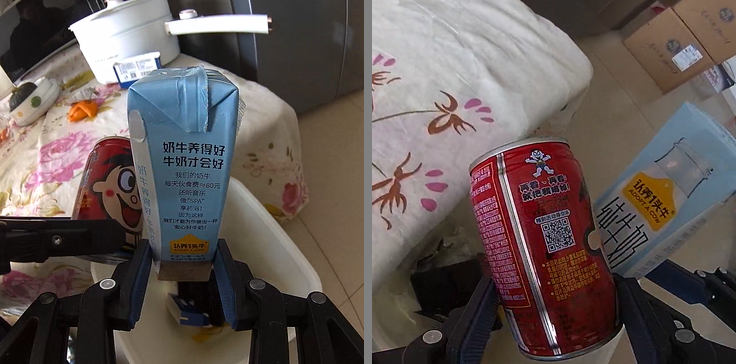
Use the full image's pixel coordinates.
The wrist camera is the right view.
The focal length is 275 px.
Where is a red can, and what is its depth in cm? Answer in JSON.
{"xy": [544, 247], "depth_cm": 8.6}
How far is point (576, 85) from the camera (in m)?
0.258
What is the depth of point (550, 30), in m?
0.268
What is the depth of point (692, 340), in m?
0.062
